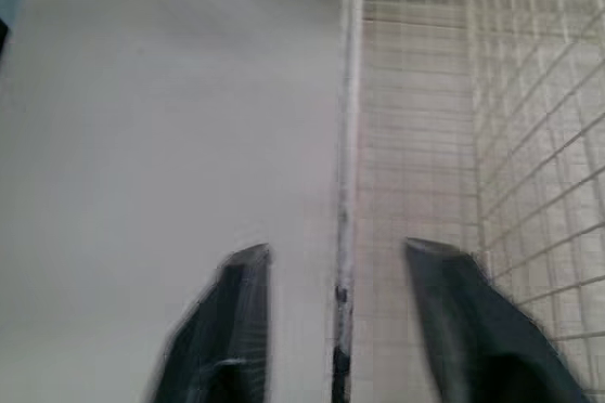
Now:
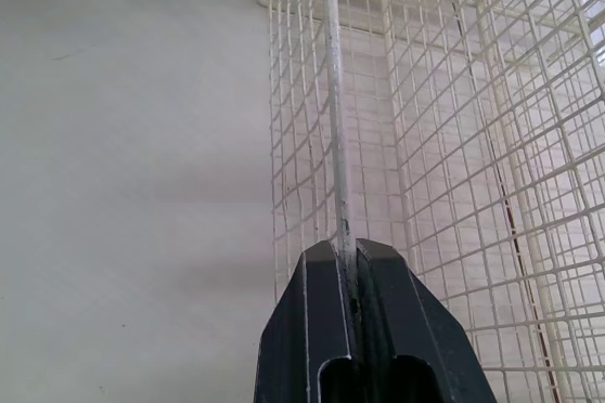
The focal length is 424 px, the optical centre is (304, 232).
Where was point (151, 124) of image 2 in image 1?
[331, 146]
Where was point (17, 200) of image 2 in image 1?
[224, 210]
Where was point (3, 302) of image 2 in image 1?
hidden
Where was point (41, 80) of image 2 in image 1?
[247, 112]
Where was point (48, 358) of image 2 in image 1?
hidden
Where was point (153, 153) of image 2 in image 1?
[332, 172]
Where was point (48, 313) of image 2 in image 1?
hidden
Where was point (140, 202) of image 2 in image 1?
[319, 215]
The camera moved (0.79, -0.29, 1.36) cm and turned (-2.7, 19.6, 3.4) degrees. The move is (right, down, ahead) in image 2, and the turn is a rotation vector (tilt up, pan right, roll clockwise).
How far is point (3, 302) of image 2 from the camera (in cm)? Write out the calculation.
Same point in image 1: hidden, so can't triangulate
Depth by eye ~ 15.6 cm
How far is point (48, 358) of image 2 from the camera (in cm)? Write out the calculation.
Same point in image 1: hidden, so can't triangulate
Depth by eye ~ 15.6 cm
